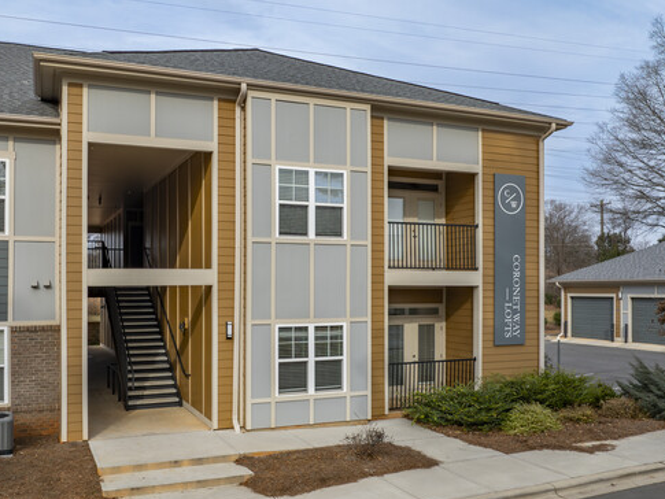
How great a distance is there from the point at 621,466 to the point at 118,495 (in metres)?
7.51

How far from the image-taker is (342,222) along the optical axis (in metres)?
12.3

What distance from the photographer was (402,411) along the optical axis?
12.9m

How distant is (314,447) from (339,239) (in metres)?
4.07

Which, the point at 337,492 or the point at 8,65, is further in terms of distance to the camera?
the point at 8,65

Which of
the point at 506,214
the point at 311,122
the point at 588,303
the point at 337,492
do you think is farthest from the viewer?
the point at 588,303

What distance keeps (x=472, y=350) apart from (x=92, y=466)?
28.1 ft

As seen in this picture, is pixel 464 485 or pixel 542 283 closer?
pixel 464 485

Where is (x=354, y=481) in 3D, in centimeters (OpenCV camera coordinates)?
(31, 331, 864)

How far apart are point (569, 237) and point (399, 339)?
50.6 metres

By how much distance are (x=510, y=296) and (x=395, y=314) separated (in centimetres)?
265

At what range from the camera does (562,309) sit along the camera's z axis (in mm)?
33197

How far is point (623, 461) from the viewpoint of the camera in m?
9.92

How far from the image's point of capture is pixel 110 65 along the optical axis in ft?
33.6

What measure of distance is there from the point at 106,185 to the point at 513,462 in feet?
42.6

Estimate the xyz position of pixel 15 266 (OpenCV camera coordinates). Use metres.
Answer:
(-5.72, 0.31, 10.71)

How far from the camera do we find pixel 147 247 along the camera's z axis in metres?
18.8

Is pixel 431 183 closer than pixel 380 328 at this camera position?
No

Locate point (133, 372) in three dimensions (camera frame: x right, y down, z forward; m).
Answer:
(-4.51, 2.78, 13.54)

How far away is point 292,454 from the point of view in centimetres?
989

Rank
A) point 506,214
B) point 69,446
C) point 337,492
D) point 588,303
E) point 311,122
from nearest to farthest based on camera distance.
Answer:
point 337,492
point 69,446
point 311,122
point 506,214
point 588,303

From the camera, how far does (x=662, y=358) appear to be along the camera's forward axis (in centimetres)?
2447

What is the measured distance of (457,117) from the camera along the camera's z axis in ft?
44.9
